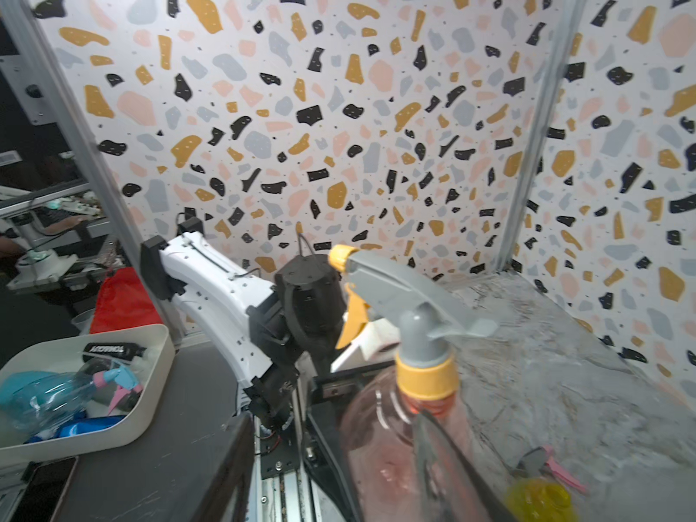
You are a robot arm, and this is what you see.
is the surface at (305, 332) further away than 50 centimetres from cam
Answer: No
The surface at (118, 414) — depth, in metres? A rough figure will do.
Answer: 0.58 metres
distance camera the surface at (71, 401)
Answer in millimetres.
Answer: 546 millimetres
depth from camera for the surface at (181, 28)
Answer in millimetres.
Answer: 505 millimetres
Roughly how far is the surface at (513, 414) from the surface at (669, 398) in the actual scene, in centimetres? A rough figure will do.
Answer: 31 centimetres
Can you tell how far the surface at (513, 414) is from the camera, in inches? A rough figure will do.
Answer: 23 inches
